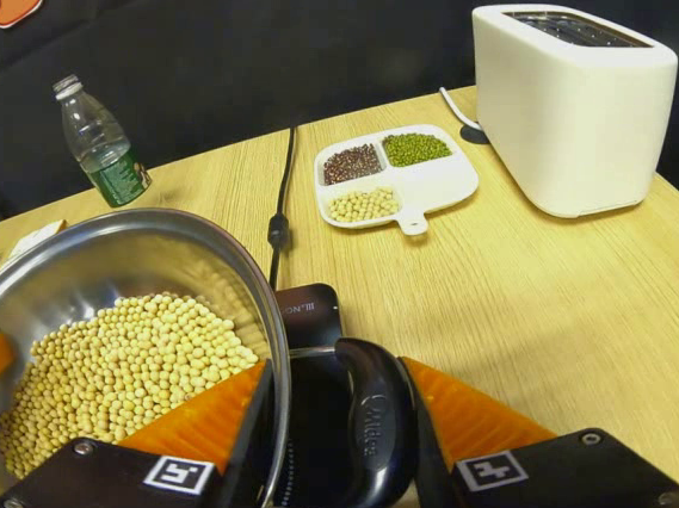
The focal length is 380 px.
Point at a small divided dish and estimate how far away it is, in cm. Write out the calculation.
Location: (431, 183)
Edges: (317, 195), (475, 170)
Size in pixels = √((475 − 317)² + (195 − 170)²) = 160 px
Actual size ≈ 15.3 cm
Distance from the camera = focal length × actual size / size in pixels = 380 × 15.3 / 160 = 36.3 cm
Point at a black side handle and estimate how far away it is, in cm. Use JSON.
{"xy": [383, 425], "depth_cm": 9.2}
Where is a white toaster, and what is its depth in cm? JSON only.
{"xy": [574, 75], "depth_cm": 18.9}
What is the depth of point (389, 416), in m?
0.094
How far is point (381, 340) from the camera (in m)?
0.237
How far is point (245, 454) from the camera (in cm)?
7.4
